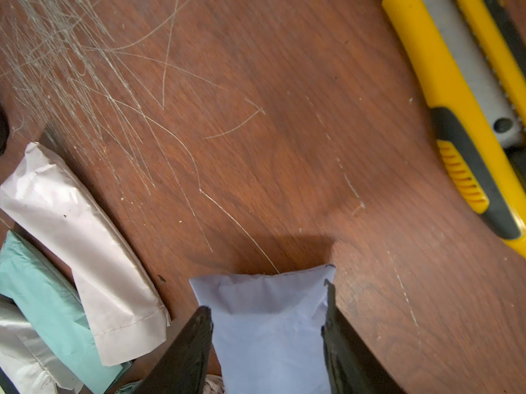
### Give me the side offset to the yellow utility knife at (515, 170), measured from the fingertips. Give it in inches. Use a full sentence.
Lining my fingers up with the yellow utility knife at (515, 170) takes a sideways move of 3.7 in right.

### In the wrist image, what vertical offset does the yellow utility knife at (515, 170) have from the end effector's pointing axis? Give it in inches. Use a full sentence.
For the arm to point straight at the yellow utility knife at (515, 170), its up/down shift in the gripper's own frame is 2.3 in up.

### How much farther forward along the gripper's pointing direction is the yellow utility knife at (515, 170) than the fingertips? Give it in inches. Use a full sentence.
The forward distance from the fingertips along the gripper's axis to the yellow utility knife at (515, 170) is 0.7 in.

